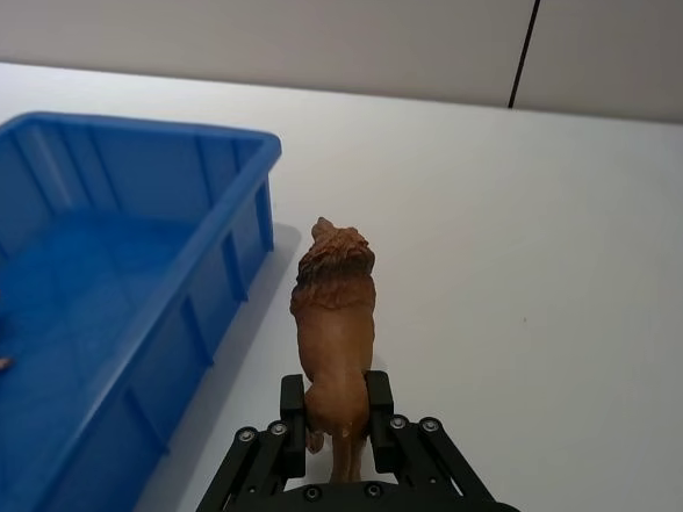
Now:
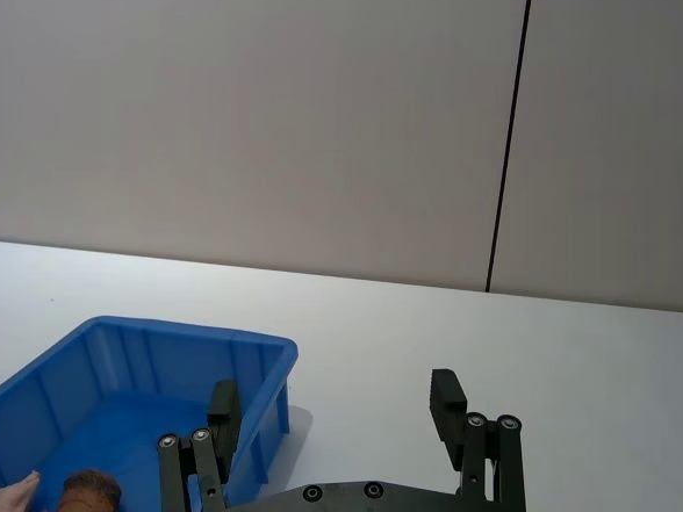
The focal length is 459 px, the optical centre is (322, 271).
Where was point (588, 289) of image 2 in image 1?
[632, 104]
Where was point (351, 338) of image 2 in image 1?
[348, 156]
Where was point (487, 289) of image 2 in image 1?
[510, 106]
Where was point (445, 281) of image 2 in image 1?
[461, 97]
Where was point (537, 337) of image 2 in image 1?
[567, 154]
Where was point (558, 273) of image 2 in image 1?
[599, 83]
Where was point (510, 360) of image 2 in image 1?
[535, 178]
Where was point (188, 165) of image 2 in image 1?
out of view
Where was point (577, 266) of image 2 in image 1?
[625, 73]
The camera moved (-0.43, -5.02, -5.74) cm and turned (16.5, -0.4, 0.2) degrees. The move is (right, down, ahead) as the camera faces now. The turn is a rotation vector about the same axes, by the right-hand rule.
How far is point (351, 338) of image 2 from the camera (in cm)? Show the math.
Same point in image 1: (348, 156)
Lens distortion: small
With the camera's turn undone = (348, 156) rotated by (-16.5, 0.4, -0.2) degrees = (350, 290)
Shift in y = 290 − 338 = -48 px
Pixels from centre = 290 − 271 = 19 px
Depth = (focal length × move down − pixels from centre × move ahead) / shift = (459 × (-5.02) − 19 × (-5.74)) / (-48) = (-2304.18 − (-109.06)) / (-48) = -2195.12 / (-48) = 45.7 cm
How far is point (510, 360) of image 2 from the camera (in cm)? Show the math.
Same point in image 1: (535, 178)
Lens distortion: small
With the camera's turn undone = (535, 178) rotated by (-16.5, 0.4, -0.2) degrees = (535, 311)
Shift in y = 311 − 360 = -49 px
Pixels from centre = 311 − 271 = 40 px
Depth = (focal length × move down − pixels from centre × move ahead) / shift = (459 × (-5.02) − 40 × (-5.74)) / (-49) = (-2304.18 − (-229.6)) / (-49) = -2074.58 / (-49) = 42.3 cm
